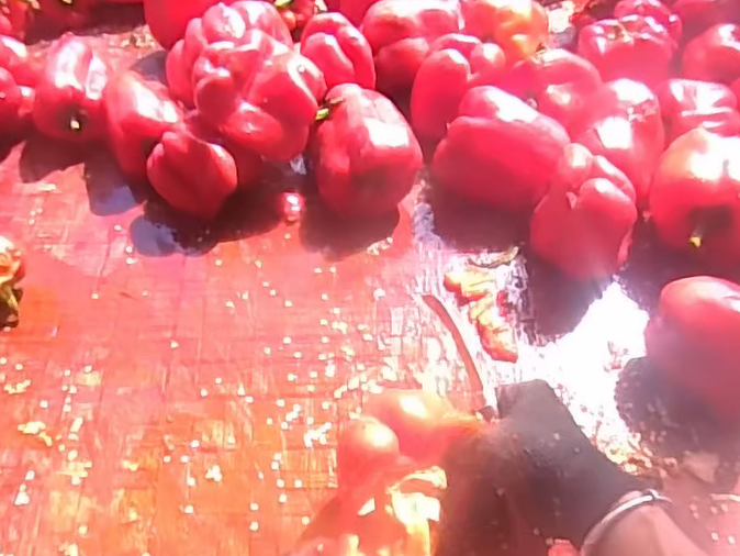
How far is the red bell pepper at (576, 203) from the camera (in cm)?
53.7
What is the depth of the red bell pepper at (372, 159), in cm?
61.0
